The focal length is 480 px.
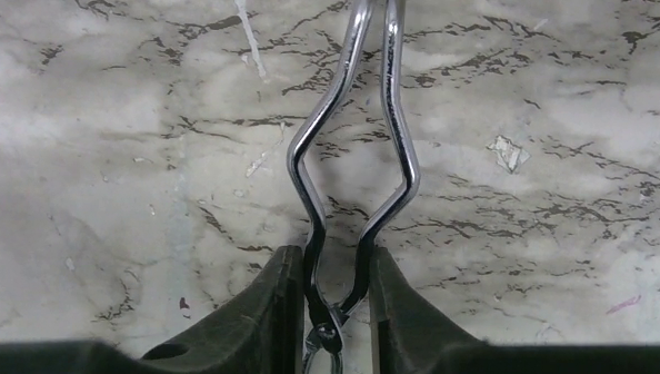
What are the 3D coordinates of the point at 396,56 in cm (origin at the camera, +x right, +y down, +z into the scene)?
(1.8, -3.5, 12.8)

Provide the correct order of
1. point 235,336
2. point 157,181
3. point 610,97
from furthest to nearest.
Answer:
point 157,181 > point 610,97 > point 235,336

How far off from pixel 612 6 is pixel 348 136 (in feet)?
0.250

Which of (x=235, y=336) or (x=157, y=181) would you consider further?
(x=157, y=181)

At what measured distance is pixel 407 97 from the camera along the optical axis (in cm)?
13.2

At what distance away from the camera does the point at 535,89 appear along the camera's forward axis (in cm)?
12.8

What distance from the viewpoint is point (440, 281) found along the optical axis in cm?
15.2

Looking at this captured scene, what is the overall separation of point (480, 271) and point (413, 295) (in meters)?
0.058

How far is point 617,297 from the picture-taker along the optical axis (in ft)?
0.486

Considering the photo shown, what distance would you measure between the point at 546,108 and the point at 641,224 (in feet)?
0.158

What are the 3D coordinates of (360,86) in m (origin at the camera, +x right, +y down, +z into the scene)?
(0.009, -0.027, 0.133)

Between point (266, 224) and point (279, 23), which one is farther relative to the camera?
point (266, 224)

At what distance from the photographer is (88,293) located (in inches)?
6.53

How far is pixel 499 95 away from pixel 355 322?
8.5cm

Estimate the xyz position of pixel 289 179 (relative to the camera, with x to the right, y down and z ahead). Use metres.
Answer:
(-0.012, -0.002, 0.144)

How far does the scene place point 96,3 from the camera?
132 millimetres

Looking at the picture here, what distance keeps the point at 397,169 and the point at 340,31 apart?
0.041m

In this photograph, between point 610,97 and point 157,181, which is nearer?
point 610,97

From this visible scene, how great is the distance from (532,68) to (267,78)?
0.072m

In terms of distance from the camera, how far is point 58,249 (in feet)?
0.528

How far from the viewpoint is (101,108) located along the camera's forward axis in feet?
0.466

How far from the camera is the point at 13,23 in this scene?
0.445ft

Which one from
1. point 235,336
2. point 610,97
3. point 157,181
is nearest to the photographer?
point 235,336
